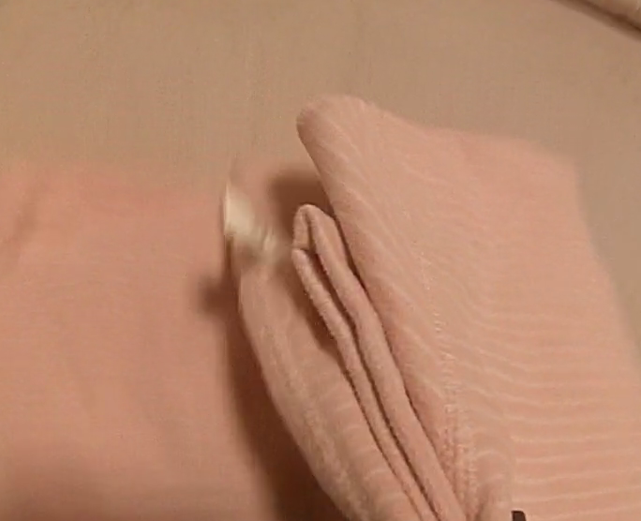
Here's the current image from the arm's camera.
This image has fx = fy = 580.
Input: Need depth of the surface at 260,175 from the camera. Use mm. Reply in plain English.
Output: The distance from the camera to the surface at 260,175 is 215 millimeters.
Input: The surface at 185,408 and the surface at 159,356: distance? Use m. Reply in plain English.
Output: Between the surface at 185,408 and the surface at 159,356, the distance is 0.018 meters.
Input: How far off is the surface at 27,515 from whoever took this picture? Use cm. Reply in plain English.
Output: The distance between the lens and the surface at 27,515 is 11.9 centimeters.
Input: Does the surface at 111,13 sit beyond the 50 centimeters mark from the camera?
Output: no
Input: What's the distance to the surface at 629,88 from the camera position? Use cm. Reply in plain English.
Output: The surface at 629,88 appears at a camera distance of 44.4 centimeters.
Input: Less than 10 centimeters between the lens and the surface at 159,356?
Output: no
